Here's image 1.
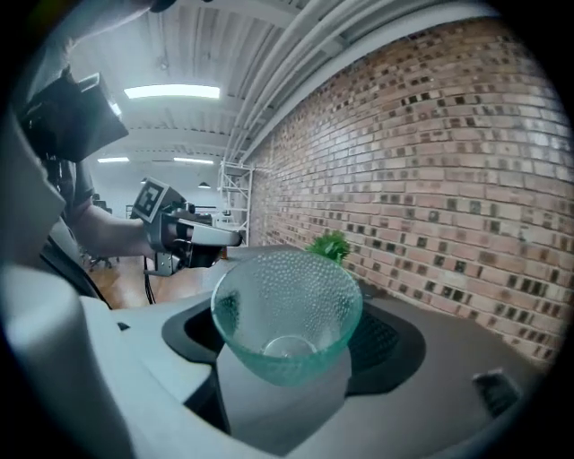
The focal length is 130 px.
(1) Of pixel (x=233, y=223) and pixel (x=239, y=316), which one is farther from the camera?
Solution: As for pixel (x=239, y=316) and pixel (x=233, y=223), the farther away is pixel (x=233, y=223).
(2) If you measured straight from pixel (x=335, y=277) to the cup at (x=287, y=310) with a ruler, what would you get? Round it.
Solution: From pixel (x=335, y=277) to the cup at (x=287, y=310) it is 4 cm.
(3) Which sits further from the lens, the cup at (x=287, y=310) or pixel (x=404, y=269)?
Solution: Ranking pixel (x=404, y=269) and the cup at (x=287, y=310) by depth, the farther comes out as pixel (x=404, y=269).
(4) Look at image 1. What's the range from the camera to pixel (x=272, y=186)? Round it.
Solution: The estimated depth of pixel (x=272, y=186) from the camera is 179 cm.
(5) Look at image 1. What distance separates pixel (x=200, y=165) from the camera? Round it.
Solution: Pixel (x=200, y=165) has a depth from the camera of 388 cm.
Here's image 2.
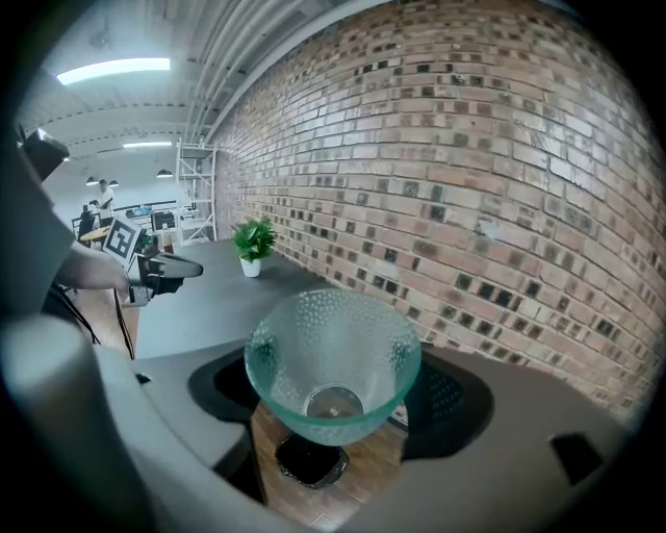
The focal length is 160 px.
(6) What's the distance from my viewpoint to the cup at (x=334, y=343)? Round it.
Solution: Along the camera's viewing axis, the cup at (x=334, y=343) is 9 cm out.
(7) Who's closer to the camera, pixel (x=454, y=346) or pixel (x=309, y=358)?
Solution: Between pixel (x=454, y=346) and pixel (x=309, y=358), the one that comes first in depth is pixel (x=309, y=358).
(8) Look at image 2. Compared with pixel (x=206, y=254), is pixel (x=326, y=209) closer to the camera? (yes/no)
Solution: Yes.
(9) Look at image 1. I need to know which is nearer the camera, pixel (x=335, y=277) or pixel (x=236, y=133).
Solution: Comparing pixel (x=335, y=277) and pixel (x=236, y=133), the smaller distance from the camera belongs to pixel (x=335, y=277).
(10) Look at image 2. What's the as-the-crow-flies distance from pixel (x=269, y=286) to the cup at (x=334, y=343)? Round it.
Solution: Taking depth into account, pixel (x=269, y=286) and the cup at (x=334, y=343) are 65 cm apart.
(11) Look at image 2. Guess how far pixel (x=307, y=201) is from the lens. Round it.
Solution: The scene depth at pixel (x=307, y=201) is 77 cm.
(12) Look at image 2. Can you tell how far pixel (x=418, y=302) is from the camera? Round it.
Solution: Pixel (x=418, y=302) sits 52 cm from the camera.
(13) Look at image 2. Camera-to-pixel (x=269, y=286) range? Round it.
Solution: From where the picture was taken, pixel (x=269, y=286) is about 67 cm away.
